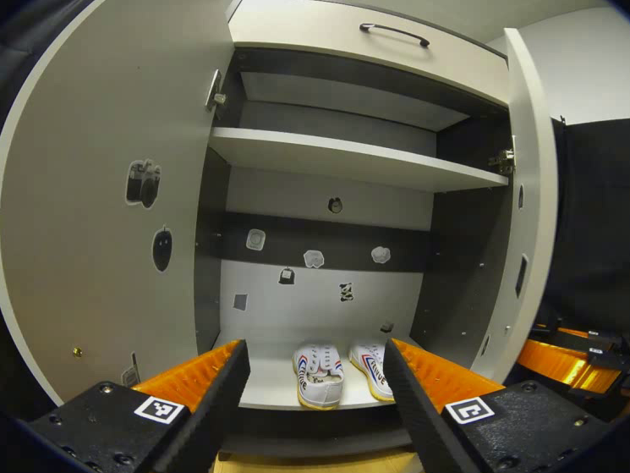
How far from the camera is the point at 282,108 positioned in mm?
541

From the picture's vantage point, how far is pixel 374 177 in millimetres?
513

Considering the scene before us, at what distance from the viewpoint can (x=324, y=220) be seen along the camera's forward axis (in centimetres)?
58.4

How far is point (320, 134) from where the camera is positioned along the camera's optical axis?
560 mm

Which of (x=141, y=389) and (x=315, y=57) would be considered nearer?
(x=141, y=389)

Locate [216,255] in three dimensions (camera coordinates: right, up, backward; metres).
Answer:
(-0.192, -0.045, -0.505)

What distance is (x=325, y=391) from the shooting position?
0.325m

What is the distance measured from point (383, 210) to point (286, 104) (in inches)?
13.92

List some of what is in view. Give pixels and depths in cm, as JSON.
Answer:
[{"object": "open shoe cabinet", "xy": [353, 159], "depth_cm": 37.7}, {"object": "black handle", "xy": [394, 33], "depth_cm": 29.0}]

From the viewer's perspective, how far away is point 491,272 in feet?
1.279

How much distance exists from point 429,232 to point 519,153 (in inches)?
13.02

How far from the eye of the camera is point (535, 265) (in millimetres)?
285

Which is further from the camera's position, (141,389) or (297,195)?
(297,195)

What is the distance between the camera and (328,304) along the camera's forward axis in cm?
60.2

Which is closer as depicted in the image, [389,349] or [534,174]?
[389,349]

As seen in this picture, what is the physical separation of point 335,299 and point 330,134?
0.426 meters

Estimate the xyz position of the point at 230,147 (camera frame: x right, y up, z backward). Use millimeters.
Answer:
(-127, 149, -370)

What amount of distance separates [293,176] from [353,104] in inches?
8.58
